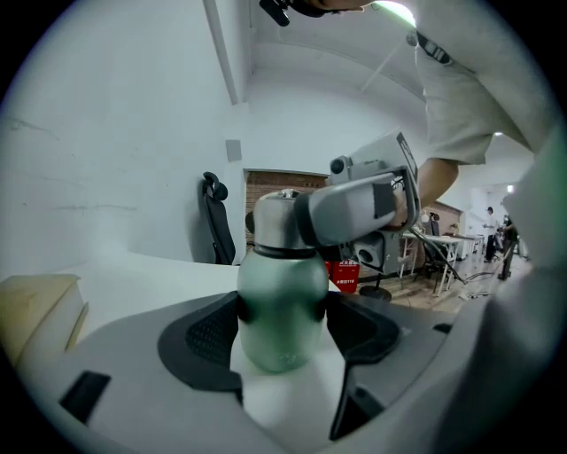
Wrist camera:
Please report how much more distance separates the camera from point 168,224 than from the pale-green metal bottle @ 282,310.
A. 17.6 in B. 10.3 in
A
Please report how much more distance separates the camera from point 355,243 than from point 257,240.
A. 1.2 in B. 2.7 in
B
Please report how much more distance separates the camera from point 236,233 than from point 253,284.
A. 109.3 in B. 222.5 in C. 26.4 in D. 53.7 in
D
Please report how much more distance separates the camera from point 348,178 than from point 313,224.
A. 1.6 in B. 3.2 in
B
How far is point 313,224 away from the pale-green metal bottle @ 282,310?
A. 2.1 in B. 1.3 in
A
